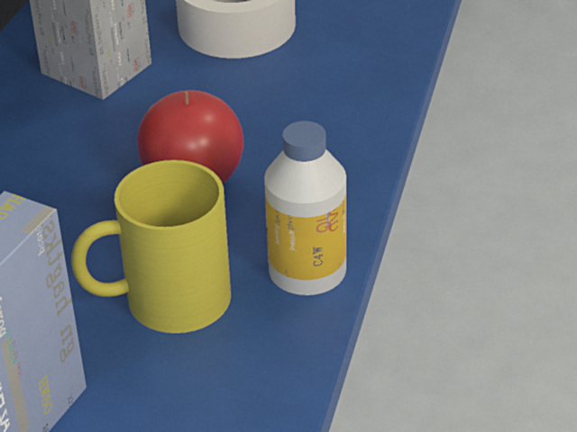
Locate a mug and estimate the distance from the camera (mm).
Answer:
(166, 259), 1026 mm

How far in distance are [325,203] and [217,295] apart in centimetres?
10.4

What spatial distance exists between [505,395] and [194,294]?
3.842 ft

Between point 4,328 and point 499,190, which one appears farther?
point 499,190

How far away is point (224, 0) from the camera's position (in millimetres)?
1402

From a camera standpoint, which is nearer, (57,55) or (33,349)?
(33,349)

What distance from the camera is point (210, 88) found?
1.301 meters

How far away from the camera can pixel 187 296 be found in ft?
3.449

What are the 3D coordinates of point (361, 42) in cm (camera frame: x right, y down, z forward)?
(6.7, -15.7, 135.0)

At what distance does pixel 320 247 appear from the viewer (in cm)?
107.1

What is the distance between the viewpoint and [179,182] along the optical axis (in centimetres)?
107.5

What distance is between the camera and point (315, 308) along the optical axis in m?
1.089

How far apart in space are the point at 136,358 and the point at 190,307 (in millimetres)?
53

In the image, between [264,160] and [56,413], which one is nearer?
[56,413]

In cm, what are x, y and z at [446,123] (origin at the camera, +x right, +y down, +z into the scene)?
(28.0, -16.4, 263.6)

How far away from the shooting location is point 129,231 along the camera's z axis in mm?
1024

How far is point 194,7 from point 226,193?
21.0 cm

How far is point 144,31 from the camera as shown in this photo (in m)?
1.306
